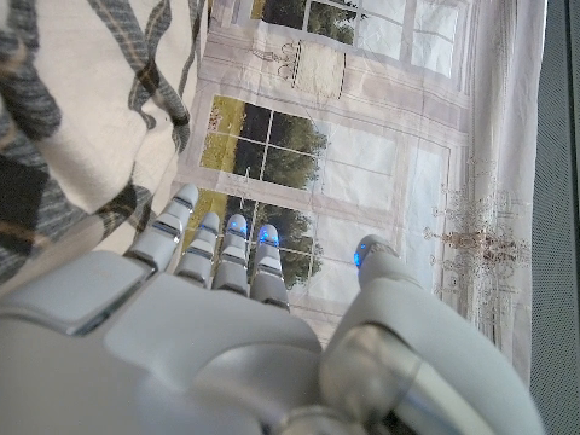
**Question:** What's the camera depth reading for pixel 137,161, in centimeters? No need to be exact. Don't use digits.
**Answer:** Twenty-five centimetres

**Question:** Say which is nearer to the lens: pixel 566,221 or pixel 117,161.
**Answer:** Pixel 117,161

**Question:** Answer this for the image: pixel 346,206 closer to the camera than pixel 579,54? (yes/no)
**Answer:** Yes

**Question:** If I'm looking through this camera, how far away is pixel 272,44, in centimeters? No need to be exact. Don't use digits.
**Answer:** Sixty-one centimetres

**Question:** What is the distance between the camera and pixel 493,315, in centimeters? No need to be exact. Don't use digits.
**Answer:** Sixty-five centimetres

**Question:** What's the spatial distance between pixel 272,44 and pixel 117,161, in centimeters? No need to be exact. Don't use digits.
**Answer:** Fifty-four centimetres

